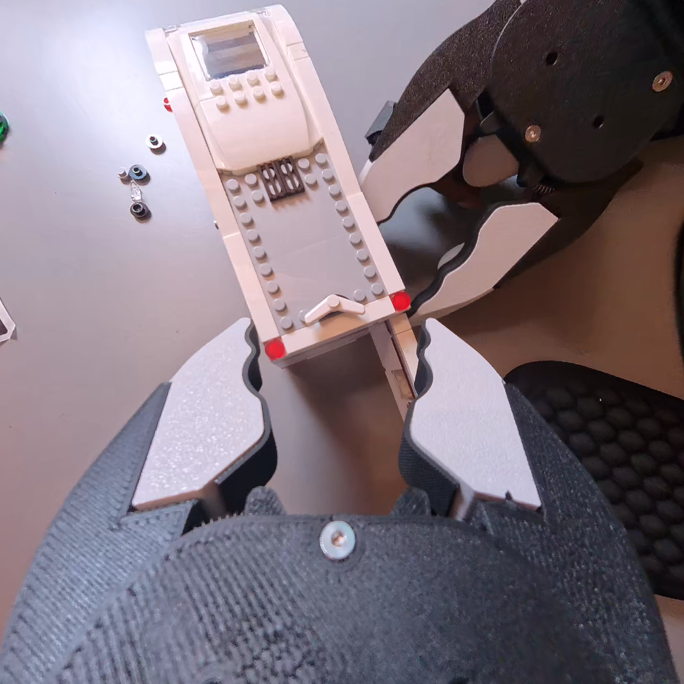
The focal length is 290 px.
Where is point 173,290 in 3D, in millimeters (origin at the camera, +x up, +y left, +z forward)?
(33, 111, 192)

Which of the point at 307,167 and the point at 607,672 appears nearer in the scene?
the point at 607,672

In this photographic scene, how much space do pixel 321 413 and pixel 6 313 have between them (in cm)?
20.3

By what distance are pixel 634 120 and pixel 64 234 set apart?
1.000 ft

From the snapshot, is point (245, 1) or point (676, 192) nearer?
point (245, 1)

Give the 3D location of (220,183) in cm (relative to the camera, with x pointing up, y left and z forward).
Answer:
(6.7, 5.1, 12.3)

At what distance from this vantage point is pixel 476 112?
130mm

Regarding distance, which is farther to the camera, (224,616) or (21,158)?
(21,158)

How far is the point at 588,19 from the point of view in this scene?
0.10 metres

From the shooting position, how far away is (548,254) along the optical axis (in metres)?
0.14

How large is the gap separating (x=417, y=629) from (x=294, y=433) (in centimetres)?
15.5

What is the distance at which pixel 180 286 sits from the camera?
193 millimetres

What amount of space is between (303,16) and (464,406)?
32.3cm

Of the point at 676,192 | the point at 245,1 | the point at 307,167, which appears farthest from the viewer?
the point at 676,192

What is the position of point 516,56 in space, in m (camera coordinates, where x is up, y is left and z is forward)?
(0.109, -0.067, 0.112)

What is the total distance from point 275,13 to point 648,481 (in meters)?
0.34

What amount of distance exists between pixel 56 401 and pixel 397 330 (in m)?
0.20

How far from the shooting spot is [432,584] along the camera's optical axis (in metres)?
0.04

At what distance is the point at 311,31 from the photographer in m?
0.23

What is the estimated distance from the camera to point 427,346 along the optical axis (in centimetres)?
10.6

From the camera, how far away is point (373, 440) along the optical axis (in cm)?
19.4

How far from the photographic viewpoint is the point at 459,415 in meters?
0.08

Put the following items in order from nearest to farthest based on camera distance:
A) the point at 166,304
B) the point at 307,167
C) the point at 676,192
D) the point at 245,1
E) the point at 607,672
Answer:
the point at 607,672
the point at 307,167
the point at 166,304
the point at 245,1
the point at 676,192
